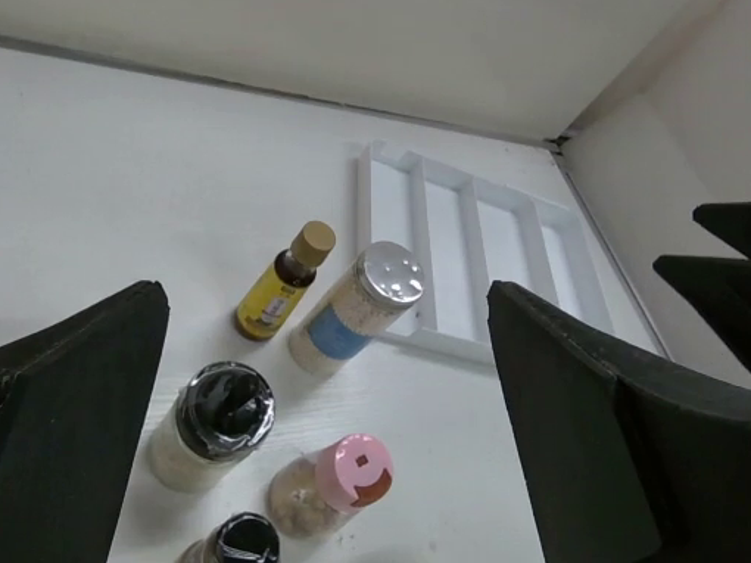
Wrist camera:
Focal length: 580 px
Input: Please estimate the fingertips' distance from the pale-capped spice jar at (326, 487).
[A] 0.286 m
[B] 0.054 m
[C] 0.164 m
[D] 0.094 m
Output: A
Input: Distance from the jaw tips to the dented-lidded blue-labelled jar at (385, 283) along the approach axis?
[A] 0.165 m
[B] 0.101 m
Output: A
Input: To center the gripper on the dented-lidded blue-labelled jar at (385, 283), go left or right?
[A] right
[B] left
Output: A
